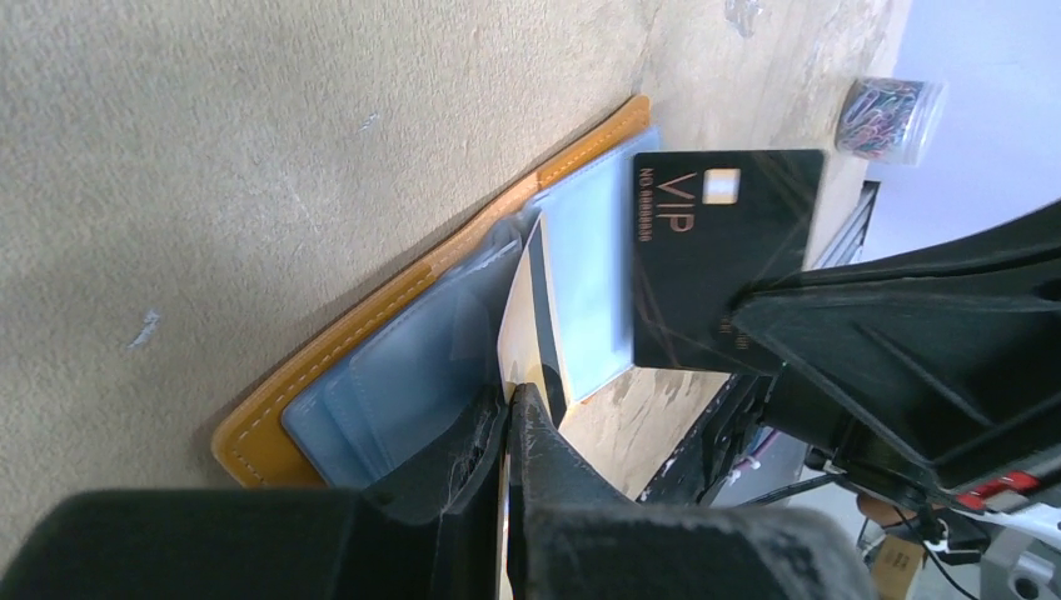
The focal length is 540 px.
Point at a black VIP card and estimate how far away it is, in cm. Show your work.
Location: (723, 203)
Endpoints: (633, 261), (802, 261)
Size in the image = 802 - 633 = 169 px
Real size ≈ 5.2 cm
Distance = focal length × real size / size in the image = 540 × 5.2 / 169 = 16.6 cm
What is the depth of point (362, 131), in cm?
10.7
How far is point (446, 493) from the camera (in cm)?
7.6
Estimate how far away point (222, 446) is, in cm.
10.3
